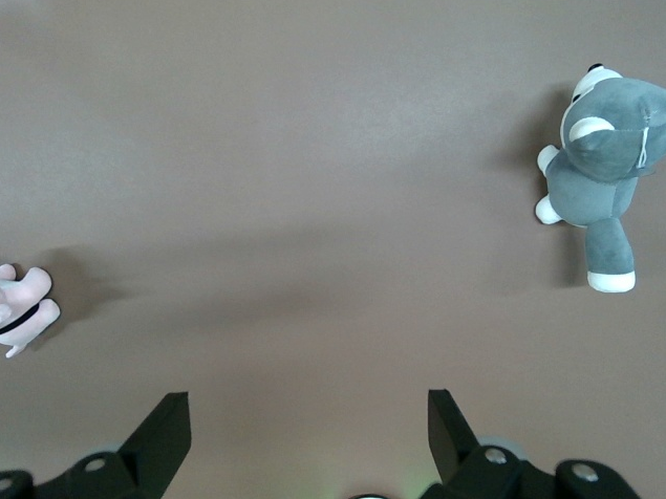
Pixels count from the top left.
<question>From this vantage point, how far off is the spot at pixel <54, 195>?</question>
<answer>Around 61.7 cm.</answer>
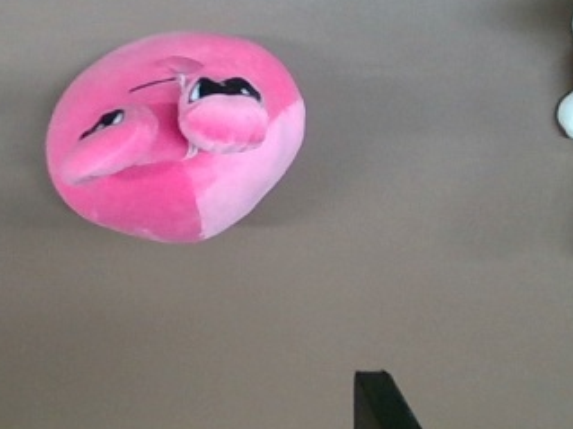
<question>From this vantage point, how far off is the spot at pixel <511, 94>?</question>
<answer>Around 57.6 cm.</answer>
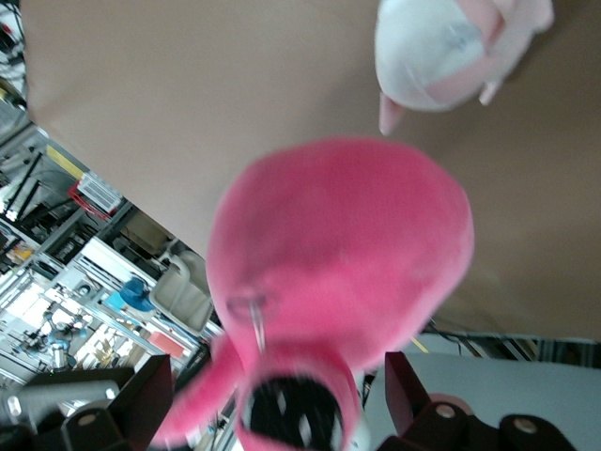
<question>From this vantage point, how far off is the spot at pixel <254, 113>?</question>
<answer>Around 64.8 cm.</answer>
